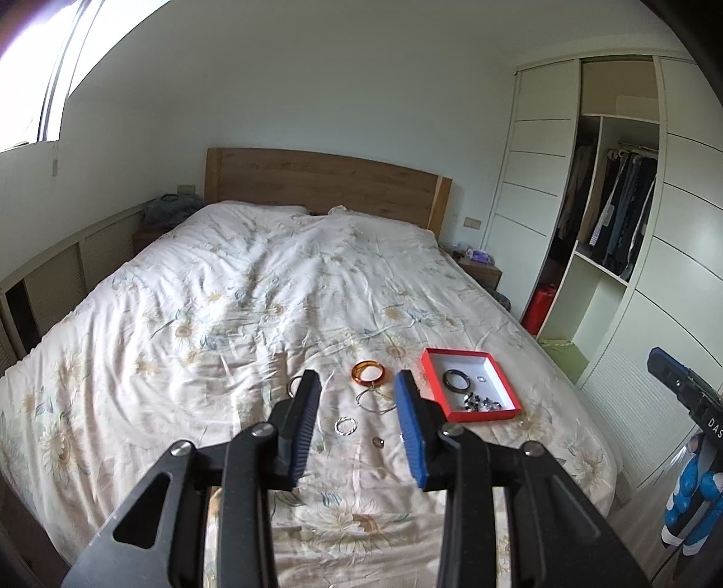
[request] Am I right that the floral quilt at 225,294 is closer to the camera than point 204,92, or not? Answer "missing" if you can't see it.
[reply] Yes
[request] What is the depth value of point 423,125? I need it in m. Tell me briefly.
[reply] Estimated at 1.77 m.
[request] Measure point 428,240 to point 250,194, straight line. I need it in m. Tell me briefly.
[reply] Somewhere around 1.31 m.
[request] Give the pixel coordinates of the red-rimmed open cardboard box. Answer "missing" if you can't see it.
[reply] 470,384
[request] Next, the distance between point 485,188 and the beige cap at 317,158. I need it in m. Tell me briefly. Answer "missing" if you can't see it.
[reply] missing
